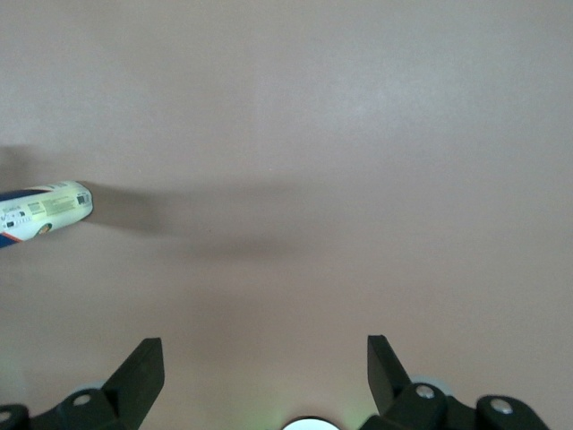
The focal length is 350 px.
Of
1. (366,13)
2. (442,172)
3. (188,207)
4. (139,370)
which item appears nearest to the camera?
(139,370)

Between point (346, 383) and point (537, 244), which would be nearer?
point (537, 244)

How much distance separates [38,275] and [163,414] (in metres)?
0.38

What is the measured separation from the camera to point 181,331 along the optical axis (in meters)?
0.67

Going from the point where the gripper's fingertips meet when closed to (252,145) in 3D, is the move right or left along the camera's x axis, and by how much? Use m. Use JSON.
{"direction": "left", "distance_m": 0.050}

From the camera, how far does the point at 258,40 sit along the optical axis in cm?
54.0

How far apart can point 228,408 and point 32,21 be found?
0.78 metres

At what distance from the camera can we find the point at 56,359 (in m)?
0.70

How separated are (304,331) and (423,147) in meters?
0.39

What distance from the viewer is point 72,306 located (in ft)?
2.20

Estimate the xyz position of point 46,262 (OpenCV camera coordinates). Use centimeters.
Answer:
(-46.3, 8.9, 65.5)

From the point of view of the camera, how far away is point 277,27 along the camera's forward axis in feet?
1.75

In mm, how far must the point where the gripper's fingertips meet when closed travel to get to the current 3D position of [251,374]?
573

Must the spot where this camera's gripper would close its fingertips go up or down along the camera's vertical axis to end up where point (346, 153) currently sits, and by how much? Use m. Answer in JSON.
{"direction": "up", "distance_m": 0.162}

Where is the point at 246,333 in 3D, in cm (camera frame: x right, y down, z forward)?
(-7.9, 22.2, 65.5)

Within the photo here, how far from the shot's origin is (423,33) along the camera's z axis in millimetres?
520

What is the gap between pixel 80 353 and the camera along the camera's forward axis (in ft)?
2.28

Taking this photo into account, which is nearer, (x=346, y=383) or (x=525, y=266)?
(x=525, y=266)

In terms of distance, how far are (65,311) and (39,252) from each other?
126mm

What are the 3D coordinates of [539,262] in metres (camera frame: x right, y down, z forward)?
(0.426, 0.079, 0.582)

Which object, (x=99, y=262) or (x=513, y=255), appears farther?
(x=99, y=262)

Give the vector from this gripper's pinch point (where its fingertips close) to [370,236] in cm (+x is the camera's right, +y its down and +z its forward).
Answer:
(15.1, -2.6, 43.1)

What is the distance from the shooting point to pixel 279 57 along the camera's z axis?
1.783 ft

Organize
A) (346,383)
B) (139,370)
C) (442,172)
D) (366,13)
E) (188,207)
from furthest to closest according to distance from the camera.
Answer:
(346,383)
(188,207)
(442,172)
(366,13)
(139,370)

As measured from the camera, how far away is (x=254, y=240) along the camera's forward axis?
61.3 centimetres

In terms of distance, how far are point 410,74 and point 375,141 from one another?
0.368 feet

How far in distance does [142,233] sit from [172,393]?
1.114 feet
